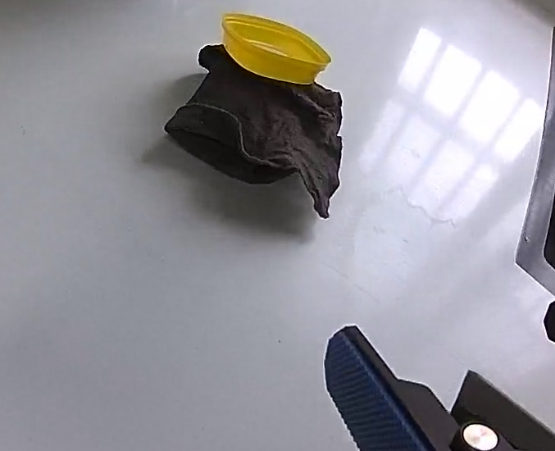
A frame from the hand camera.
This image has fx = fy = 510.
the dark grey rag @ (259, 132) depth beyond the white counter @ (50, 257): 0.050 meters
pixel (219, 381) distance from lens: 0.236 meters
Euclidean pixel (76, 338)–the white counter @ (50, 257): 0.049 meters
distance camera to pixel (525, 300): 0.314 meters
pixel (446, 116) vs pixel (76, 338) depth delta: 0.169 meters
closest between pixel (57, 399) and pixel (78, 230): pixel (57, 399)
